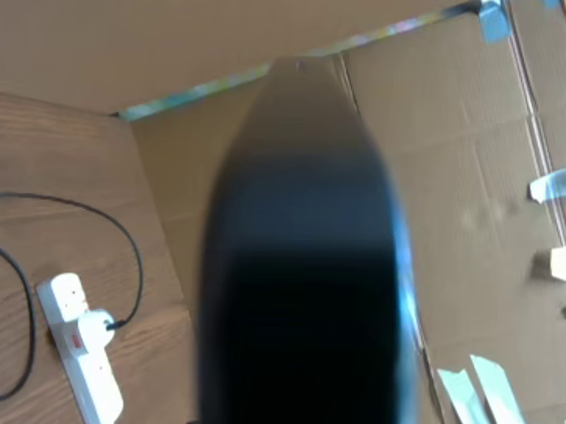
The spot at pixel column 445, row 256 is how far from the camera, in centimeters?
approx. 94.9 cm

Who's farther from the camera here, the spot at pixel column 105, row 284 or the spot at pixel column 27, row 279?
the spot at pixel column 105, row 284

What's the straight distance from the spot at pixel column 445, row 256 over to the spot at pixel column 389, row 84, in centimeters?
approx. 34.0 cm

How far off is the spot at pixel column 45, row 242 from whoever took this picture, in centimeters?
approx. 69.6 cm

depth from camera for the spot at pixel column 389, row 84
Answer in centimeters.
approx. 94.4 cm

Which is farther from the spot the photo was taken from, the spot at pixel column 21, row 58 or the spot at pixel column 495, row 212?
the spot at pixel column 495, row 212

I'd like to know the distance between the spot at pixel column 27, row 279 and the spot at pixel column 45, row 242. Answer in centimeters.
approx. 6.8 cm

